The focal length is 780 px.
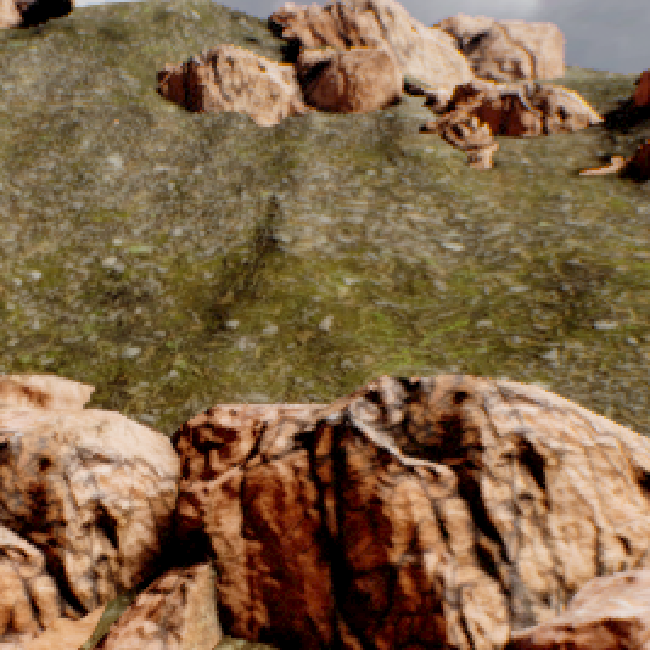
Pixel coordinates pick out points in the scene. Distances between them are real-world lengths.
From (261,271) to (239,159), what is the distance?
2216 centimetres

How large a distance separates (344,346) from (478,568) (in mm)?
21909

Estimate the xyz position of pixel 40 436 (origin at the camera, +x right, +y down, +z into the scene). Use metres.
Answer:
(-11.49, 4.44, 29.74)

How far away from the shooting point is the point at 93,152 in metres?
74.0

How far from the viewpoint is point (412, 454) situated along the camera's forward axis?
29.4 metres

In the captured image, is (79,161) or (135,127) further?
(135,127)

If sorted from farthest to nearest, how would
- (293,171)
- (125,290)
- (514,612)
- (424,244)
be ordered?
(293,171) → (424,244) → (125,290) → (514,612)

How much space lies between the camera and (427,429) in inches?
1169

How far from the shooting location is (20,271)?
5784 cm

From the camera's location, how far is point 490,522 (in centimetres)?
2651

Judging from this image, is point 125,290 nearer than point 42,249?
Yes

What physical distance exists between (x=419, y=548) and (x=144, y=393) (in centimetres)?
2220

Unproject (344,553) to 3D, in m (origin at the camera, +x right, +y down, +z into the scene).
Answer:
(0.63, 7.94, 26.61)

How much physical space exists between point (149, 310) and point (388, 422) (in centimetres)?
2659

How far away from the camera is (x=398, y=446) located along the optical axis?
1173 inches

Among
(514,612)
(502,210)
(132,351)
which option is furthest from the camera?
(502,210)

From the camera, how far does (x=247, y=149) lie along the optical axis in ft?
246

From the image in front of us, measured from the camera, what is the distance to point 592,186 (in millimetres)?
66100

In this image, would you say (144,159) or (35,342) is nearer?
(35,342)

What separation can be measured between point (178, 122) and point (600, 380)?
53556 millimetres

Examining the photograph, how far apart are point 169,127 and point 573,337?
48841 mm

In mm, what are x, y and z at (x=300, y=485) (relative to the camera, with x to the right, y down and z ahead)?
(-969, 5989, 28655)

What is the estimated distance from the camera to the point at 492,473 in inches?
1086
